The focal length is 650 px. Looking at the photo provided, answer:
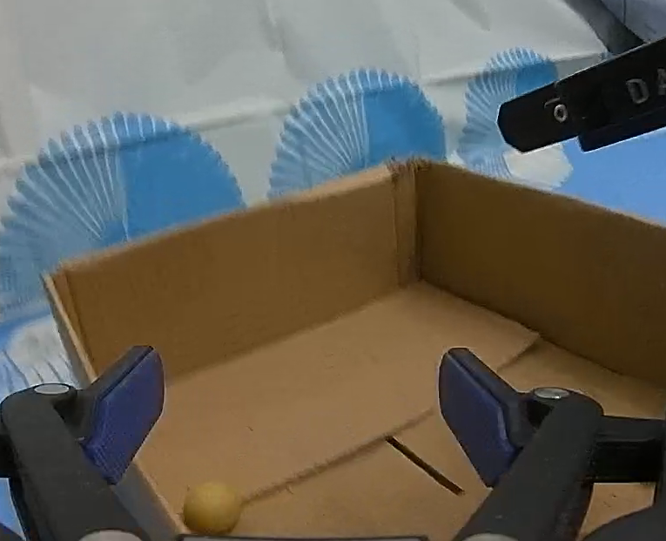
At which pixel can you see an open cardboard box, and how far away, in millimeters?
(629,249), 346 millimeters

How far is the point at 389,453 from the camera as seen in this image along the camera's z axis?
1.159ft

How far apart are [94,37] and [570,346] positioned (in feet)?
1.659

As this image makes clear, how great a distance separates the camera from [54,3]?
54.4 centimetres

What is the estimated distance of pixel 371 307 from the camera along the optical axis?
0.496m

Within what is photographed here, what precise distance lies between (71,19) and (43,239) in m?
0.215

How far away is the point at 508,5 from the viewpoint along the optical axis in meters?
0.891

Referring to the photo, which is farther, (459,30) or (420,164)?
(459,30)

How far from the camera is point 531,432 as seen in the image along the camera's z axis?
0.096 metres

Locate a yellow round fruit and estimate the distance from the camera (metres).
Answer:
(212, 506), 0.304 metres

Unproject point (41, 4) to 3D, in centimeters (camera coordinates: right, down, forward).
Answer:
(-28.0, -25.0, 53.6)

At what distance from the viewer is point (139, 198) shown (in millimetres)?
615

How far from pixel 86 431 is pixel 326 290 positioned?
38.4 centimetres

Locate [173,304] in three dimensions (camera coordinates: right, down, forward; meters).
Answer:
(-0.103, 0.023, 0.412)

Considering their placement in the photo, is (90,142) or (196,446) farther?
(90,142)

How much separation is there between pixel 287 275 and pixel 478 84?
540mm

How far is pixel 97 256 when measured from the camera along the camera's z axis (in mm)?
377

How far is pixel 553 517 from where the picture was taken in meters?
0.070
